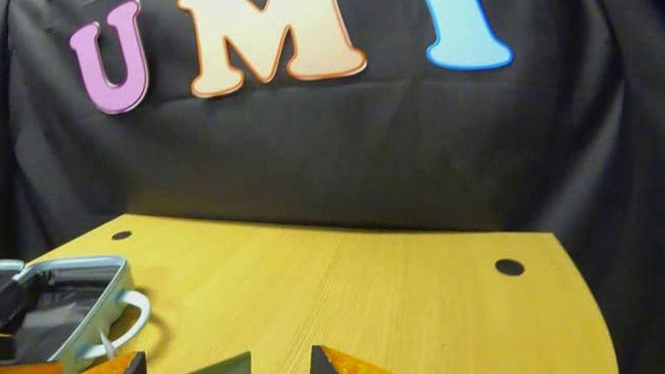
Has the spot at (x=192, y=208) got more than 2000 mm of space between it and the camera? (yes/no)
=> no
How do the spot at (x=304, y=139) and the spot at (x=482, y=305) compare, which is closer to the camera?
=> the spot at (x=482, y=305)
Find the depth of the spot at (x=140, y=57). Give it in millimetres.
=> 643 mm
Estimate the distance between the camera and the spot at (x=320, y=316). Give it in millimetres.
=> 421 mm
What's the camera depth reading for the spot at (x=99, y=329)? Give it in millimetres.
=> 310 mm
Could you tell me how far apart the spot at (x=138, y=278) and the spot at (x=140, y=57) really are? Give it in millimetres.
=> 580 mm
